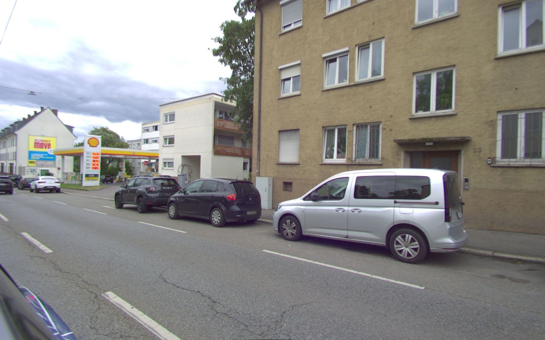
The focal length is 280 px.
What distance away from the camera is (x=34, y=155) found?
6232cm

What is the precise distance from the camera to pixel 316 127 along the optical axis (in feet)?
37.4

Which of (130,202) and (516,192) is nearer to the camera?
(516,192)

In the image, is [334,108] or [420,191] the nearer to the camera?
[420,191]

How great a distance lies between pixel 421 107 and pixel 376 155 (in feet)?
6.68

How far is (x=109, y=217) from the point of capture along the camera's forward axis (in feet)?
36.9

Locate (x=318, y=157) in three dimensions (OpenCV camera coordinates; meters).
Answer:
(2.01, -0.44, 11.32)

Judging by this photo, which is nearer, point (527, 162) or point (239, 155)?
point (527, 162)

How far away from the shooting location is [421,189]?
17.2 feet

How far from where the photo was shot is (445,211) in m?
4.96

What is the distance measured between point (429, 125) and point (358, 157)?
8.25 ft

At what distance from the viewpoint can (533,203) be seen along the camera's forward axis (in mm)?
7141

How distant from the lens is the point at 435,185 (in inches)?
200

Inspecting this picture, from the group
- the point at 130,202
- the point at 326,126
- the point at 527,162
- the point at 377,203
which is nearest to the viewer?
the point at 377,203

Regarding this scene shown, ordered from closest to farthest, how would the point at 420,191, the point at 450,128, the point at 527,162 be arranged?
the point at 420,191
the point at 527,162
the point at 450,128

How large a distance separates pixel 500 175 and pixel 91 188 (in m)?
35.5

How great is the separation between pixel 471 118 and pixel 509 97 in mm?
927

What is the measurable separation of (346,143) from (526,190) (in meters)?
5.33

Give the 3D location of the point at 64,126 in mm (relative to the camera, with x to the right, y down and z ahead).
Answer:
(-47962, -9700, 66800)

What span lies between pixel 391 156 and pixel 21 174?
76.9 m

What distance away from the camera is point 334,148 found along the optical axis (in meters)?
11.2

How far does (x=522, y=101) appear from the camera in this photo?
734 centimetres

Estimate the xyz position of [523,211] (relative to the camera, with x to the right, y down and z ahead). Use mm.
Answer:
(6524, 1052, 7255)
